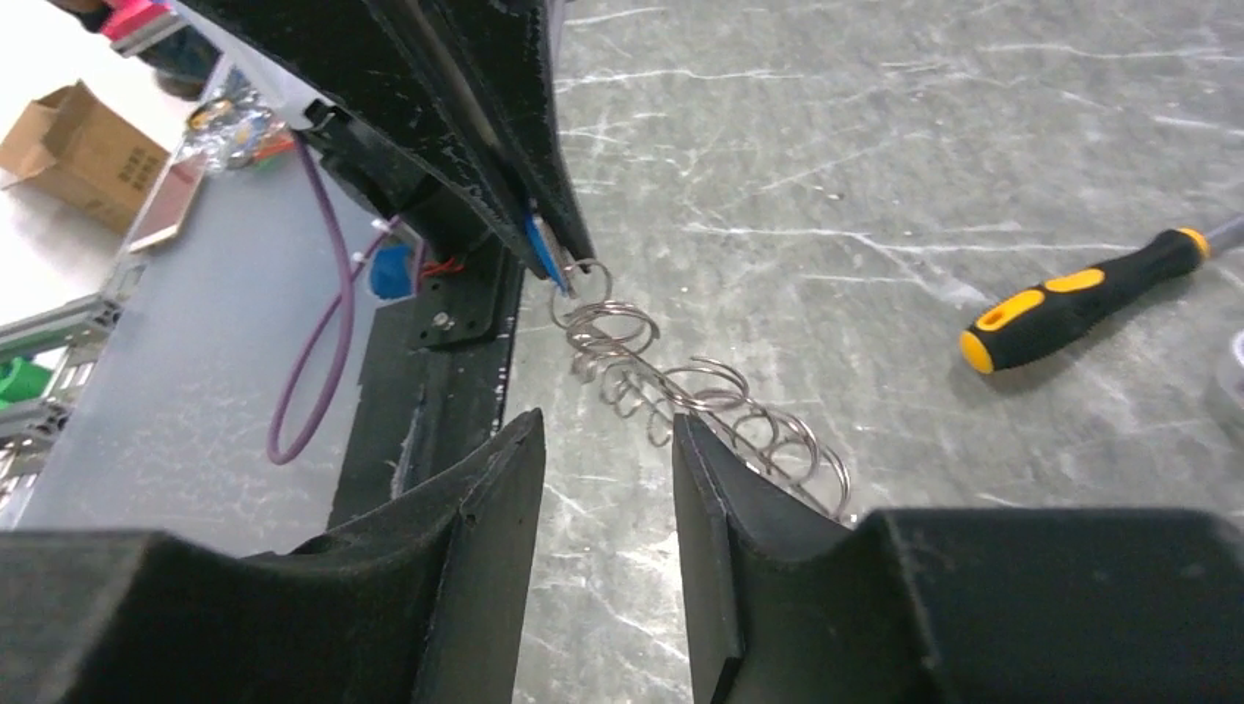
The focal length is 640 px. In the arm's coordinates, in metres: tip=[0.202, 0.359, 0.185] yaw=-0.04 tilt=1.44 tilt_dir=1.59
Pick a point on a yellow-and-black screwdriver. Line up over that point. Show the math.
Yellow-and-black screwdriver: at (1043, 319)
Going straight down, the gripper lands at: (771, 581)
Gap right in the picture ~ 0.132 m
Gap up in the picture ~ 0.088 m
Picture right, in the arm's axes = (cos(yaw), sin(yaw)) = (cos(-0.04), sin(-0.04)) = (0.999, -0.040)
Picture up, in the arm's axes = (-sin(yaw), cos(yaw)) = (0.040, 0.999)
Move = gap right * picture right + gap up * picture up = 0.132 * (0.999, -0.040) + 0.088 * (0.040, 0.999) = (0.135, 0.083) m
Goal = tip + move = (0.202, 0.359) + (0.135, 0.083) = (0.337, 0.442) m
Distance to move = sqrt(0.135**2 + 0.083**2) = 0.158 m
Lined up already (within 0.02 m)? 0.158 >= 0.02, so no
